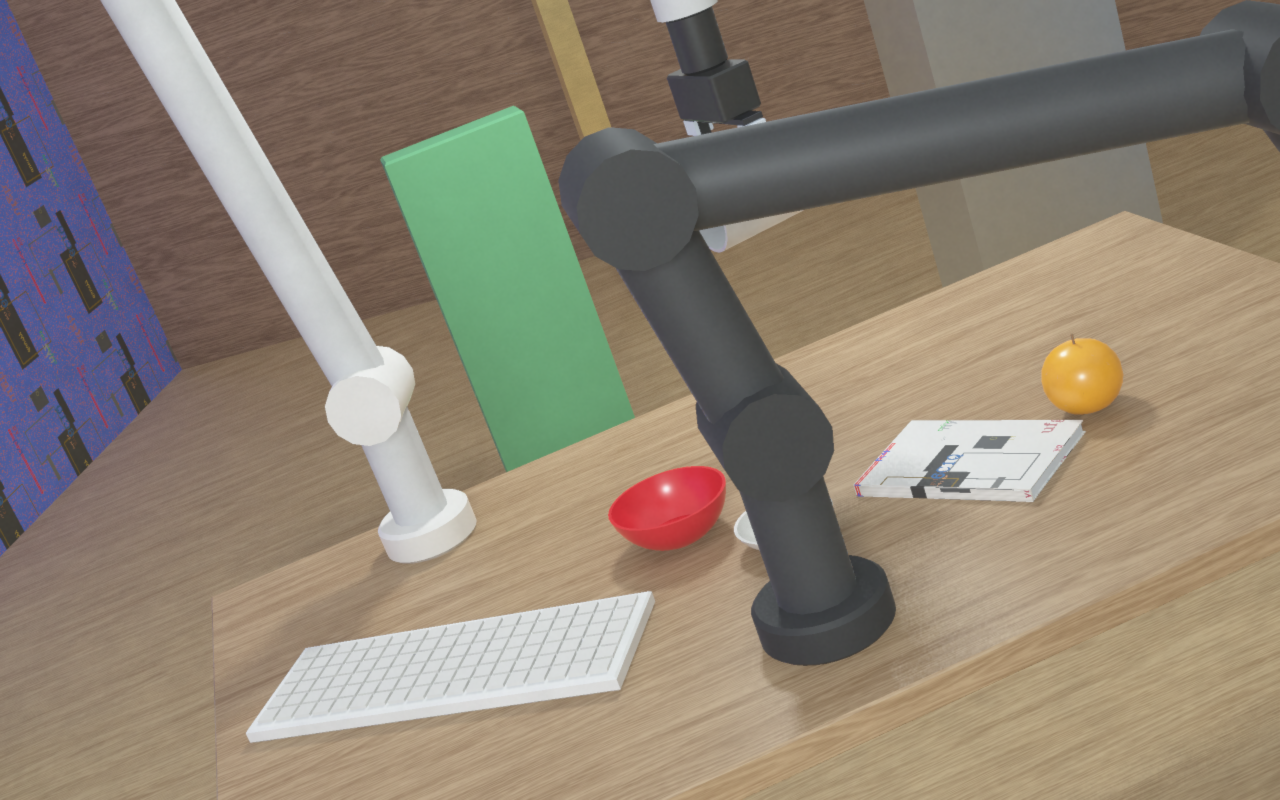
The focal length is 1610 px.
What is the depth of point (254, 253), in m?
1.56
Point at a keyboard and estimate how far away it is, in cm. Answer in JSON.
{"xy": [458, 668], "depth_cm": 139.7}
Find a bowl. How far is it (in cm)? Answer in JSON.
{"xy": [670, 506], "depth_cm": 155.4}
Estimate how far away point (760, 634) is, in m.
1.27
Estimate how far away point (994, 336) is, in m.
1.70
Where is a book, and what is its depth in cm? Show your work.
Location: (971, 459)
Opposite edges: (875, 461), (1063, 461)
Size in the image = 1063 - 875 = 188 px
True size: about 17.7 cm
Depth = focal length * true size / size in the image = 1610 * 17.7 / 188 = 151.6 cm
